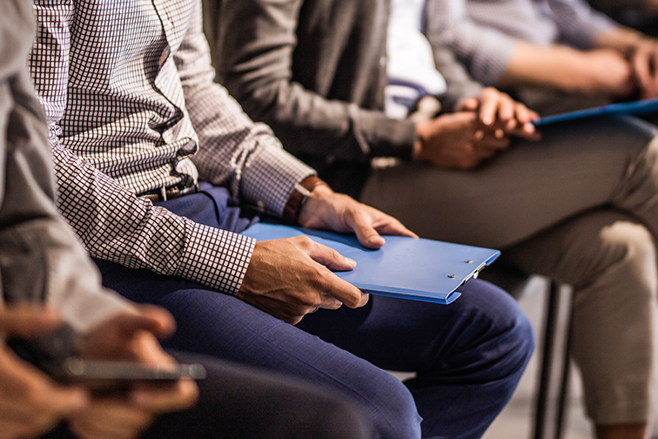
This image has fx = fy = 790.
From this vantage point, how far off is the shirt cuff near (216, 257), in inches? 34.3in
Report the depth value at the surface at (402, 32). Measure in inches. 59.6in
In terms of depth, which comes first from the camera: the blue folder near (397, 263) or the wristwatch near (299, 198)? the blue folder
